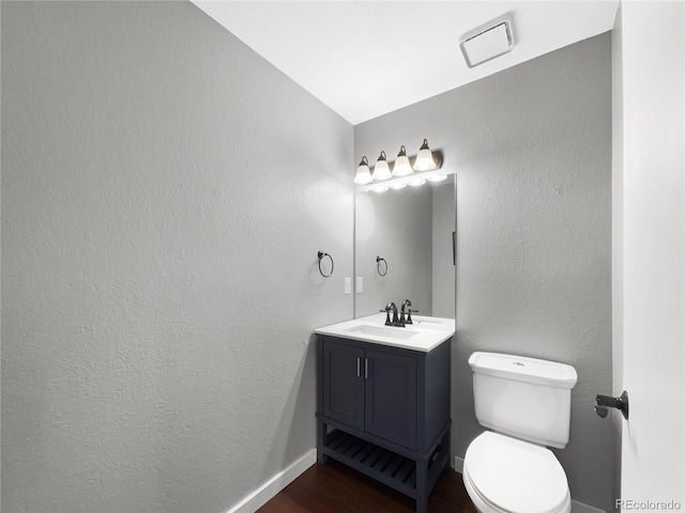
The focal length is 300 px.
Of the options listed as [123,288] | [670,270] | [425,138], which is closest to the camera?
[670,270]

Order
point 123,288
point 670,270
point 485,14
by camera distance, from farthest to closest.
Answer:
1. point 485,14
2. point 123,288
3. point 670,270

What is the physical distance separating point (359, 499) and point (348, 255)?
1503 mm

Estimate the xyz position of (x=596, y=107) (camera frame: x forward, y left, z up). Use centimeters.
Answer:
(152, -130, 76)

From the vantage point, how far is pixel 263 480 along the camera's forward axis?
5.33ft

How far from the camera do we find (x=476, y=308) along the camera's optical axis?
1844 millimetres

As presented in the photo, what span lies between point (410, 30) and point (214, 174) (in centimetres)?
122

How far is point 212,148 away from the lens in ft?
4.73

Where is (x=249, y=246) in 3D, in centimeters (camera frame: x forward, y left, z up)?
(160, 50, 5)

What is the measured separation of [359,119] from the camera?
234cm

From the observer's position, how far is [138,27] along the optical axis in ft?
3.90

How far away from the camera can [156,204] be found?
4.05 ft

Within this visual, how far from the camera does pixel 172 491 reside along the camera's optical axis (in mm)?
1261

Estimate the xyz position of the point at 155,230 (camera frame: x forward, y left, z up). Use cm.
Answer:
(123, 77, 11)

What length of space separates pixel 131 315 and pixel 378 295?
162 centimetres

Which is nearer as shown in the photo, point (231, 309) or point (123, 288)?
point (123, 288)

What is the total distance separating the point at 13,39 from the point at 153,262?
2.59 ft

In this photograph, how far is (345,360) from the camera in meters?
1.84

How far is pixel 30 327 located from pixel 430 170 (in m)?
2.09

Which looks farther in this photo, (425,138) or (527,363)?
(425,138)

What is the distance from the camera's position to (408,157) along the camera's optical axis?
84.2 inches

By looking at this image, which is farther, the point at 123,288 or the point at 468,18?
the point at 468,18

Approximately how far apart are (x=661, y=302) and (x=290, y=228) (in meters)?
1.61
